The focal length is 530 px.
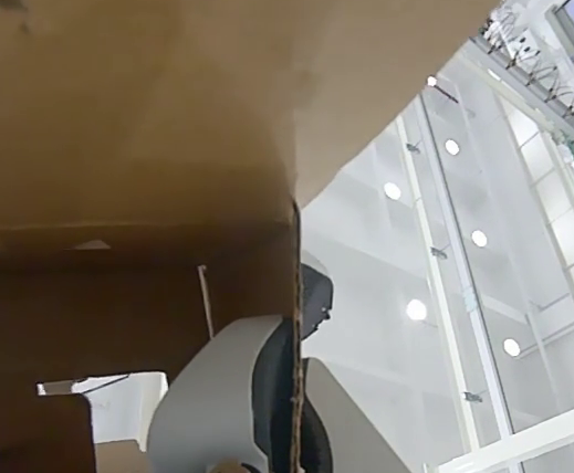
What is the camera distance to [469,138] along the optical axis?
741.4 centimetres

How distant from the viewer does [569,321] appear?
5635 mm

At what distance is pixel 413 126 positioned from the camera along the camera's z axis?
7.051 metres

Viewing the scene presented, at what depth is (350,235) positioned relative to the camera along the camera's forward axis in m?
5.784

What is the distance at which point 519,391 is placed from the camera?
485.6 centimetres

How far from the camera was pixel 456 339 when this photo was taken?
16.411ft

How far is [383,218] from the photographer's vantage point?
6114 millimetres

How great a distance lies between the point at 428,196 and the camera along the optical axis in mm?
6479

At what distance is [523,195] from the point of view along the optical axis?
6928mm
